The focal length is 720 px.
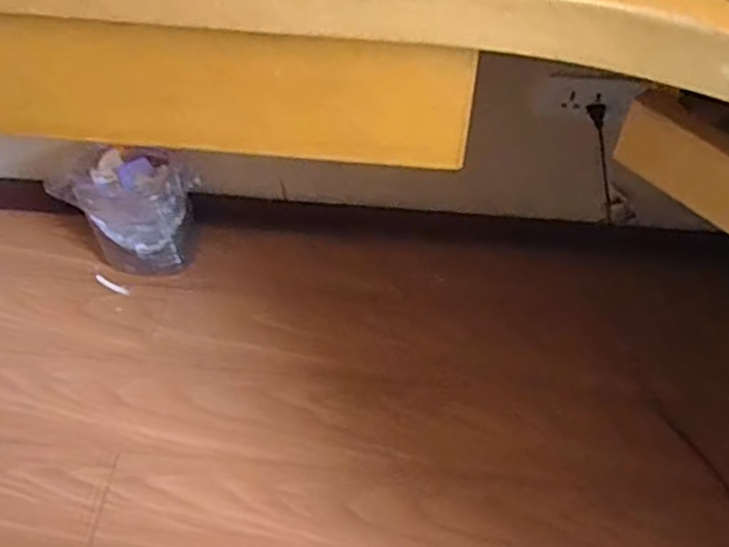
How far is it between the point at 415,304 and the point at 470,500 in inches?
13.00

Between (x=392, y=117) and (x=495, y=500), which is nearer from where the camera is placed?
(x=392, y=117)

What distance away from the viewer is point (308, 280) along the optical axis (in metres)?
1.234

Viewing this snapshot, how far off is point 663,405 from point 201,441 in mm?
692

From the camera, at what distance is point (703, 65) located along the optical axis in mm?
381

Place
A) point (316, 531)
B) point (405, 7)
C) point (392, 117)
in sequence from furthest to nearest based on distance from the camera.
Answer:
point (316, 531), point (392, 117), point (405, 7)

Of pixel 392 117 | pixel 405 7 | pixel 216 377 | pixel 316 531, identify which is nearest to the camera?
pixel 405 7

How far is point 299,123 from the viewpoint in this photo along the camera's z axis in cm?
52.3

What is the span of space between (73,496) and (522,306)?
72.7 cm

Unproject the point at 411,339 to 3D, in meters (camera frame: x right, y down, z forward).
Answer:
(0.076, 0.106, 1.156)

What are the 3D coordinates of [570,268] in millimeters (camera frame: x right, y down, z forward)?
(344, -9, 1181)

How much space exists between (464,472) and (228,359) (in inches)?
16.24

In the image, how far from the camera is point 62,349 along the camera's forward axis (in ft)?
3.949

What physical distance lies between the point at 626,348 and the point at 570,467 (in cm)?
20.8

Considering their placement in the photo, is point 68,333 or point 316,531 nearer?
point 316,531

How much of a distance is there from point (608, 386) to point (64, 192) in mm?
866

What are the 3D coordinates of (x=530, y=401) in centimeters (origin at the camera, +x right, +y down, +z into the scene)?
(25.2, 19.5, 107.8)

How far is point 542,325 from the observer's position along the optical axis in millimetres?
1133

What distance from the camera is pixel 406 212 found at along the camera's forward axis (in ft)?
4.259

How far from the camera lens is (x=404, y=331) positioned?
1166 mm

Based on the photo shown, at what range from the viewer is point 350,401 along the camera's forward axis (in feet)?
3.600

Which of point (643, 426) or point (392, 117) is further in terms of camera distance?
point (643, 426)

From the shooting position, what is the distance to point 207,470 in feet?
3.488
